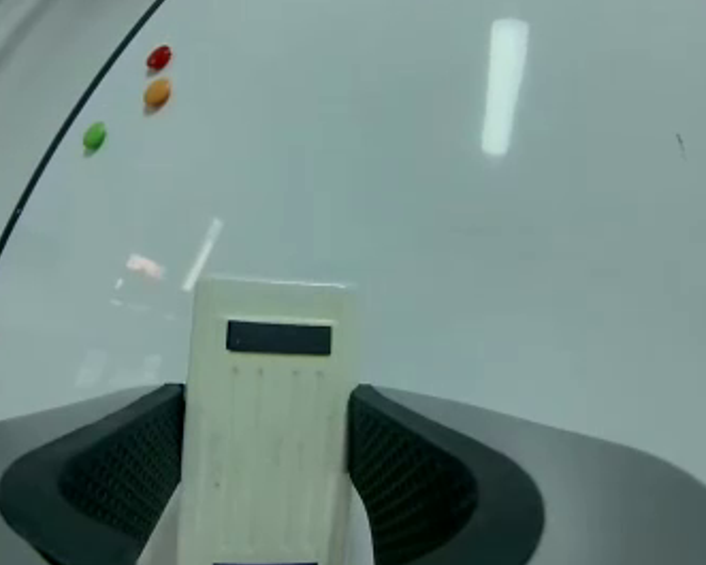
the white eraser at pixel (269,457) z distance from camera (cm) = 9.0
camera depth of the spot at pixel (97,263) (cm) = 19.0
distance the spot at pixel (3,316) to the white eraser at pixel (269,457) (cm) = 33.0
range the spot at pixel (367,425) to the spot at pixel (158,244) (cm) = 17.1
the spot at pixel (3,109) depth value (cm) = 76.8
distant one of the spot at pixel (3,316), the spot at pixel (425,214) = spot at pixel (3,316)
nearer to lens (the spot at pixel (367,425) / the spot at pixel (158,244)) = spot at pixel (367,425)
